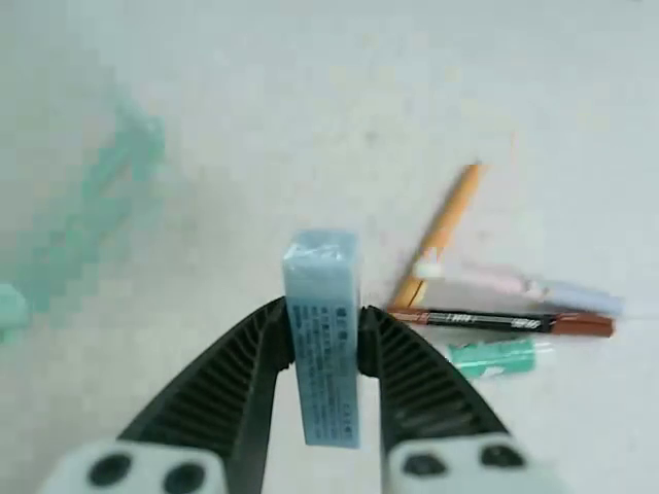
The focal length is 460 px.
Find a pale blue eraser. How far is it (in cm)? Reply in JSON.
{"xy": [321, 259], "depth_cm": 11.7}
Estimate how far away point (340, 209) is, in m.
0.285
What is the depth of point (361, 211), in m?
0.285
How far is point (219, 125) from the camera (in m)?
0.289
